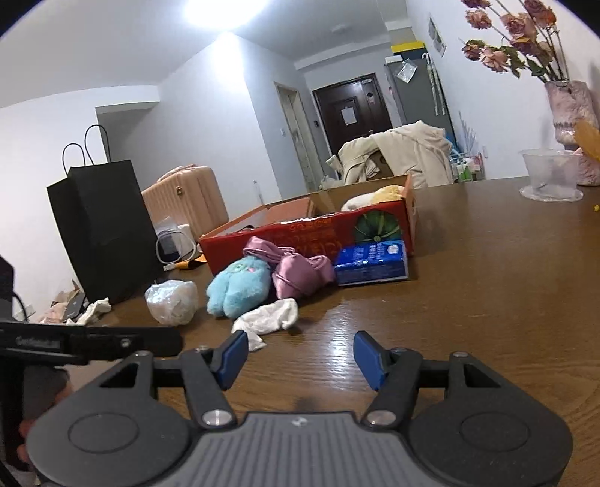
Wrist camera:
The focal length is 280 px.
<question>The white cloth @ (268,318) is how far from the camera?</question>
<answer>About 0.257 m</answer>
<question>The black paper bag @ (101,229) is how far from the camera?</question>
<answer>About 0.485 m</answer>
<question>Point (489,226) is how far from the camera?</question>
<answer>About 0.319 m</answer>
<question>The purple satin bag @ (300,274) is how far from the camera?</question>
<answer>About 0.283 m</answer>
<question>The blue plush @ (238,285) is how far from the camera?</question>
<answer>About 0.301 m</answer>
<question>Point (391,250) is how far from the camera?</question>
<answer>About 0.280 m</answer>
